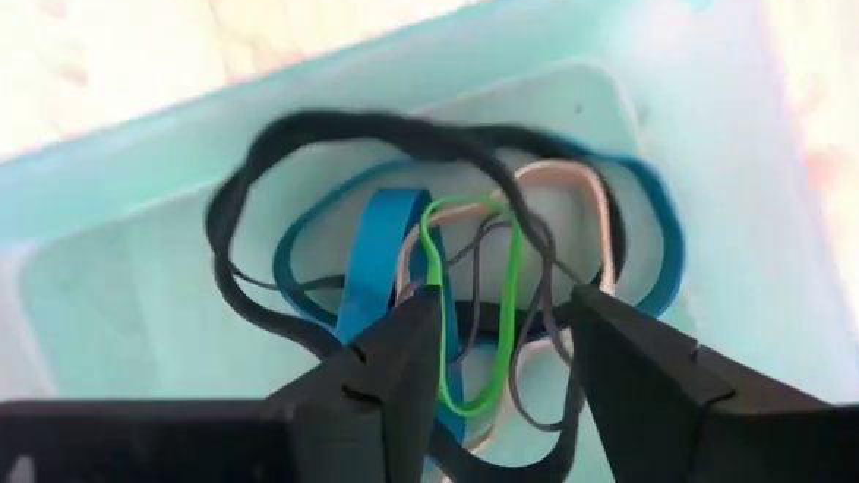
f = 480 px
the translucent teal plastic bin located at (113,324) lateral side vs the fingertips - Left.
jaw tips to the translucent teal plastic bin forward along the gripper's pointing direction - 2.0 inches.
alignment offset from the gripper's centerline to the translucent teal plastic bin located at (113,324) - Left: 5.4 inches; down: 1.5 inches.
